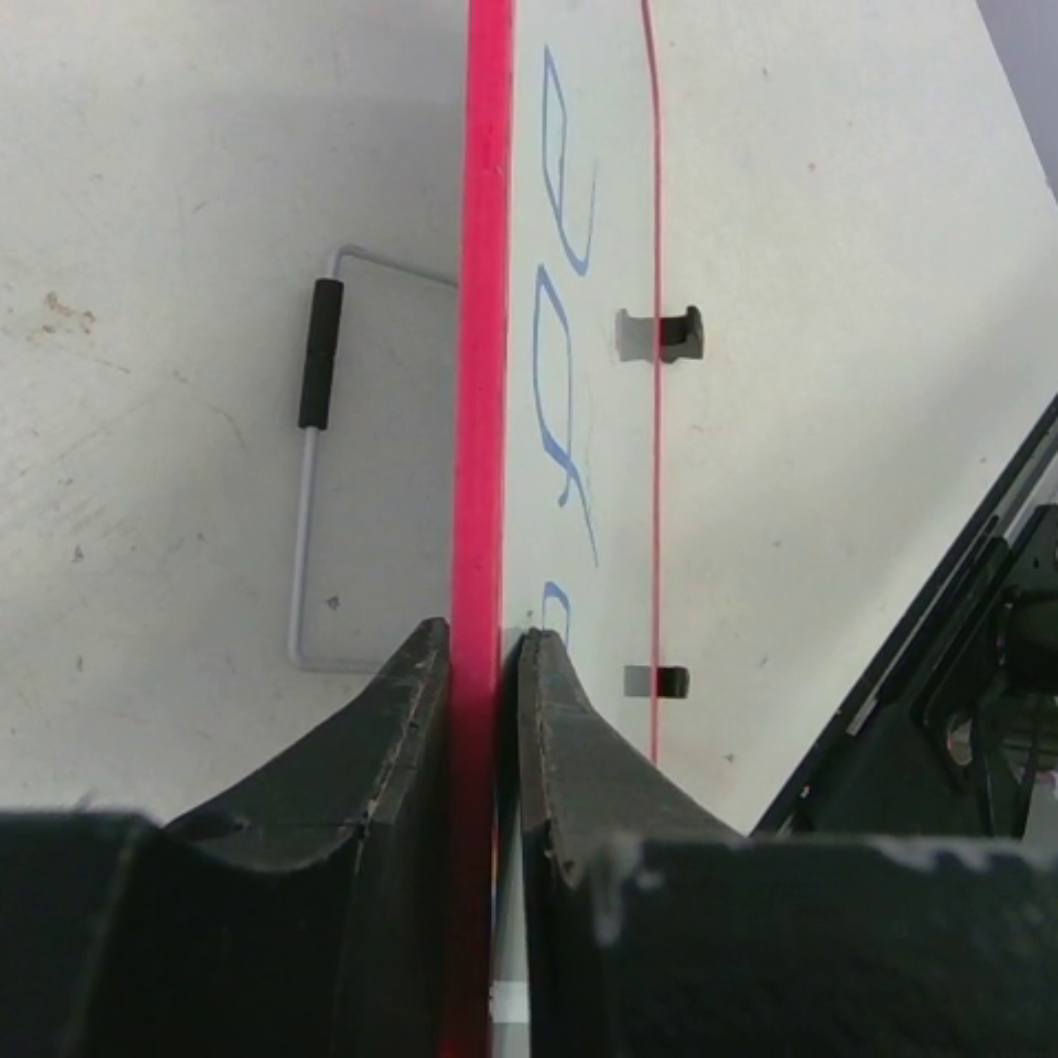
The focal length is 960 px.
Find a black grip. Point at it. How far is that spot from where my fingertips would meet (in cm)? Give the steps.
Where the fingertips would meet: pixel (486, 649), depth: about 14.9 cm
Black grip: pixel (327, 296), depth: about 34.2 cm
Forward = object depth - fingertip depth = 34.2 - 14.9 = 19.3 cm
Right of the fingertips: about -6.4 cm
Down from the fingertips: about -10.5 cm
Straight-line distance = sqrt(forward^2 + right^2 + down^2) = sqrt(19.3^2 + (-6.4)^2 + (-10.5)^2) = 22.9 cm
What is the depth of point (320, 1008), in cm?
6.0
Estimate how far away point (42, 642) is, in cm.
29.0
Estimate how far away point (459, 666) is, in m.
0.122
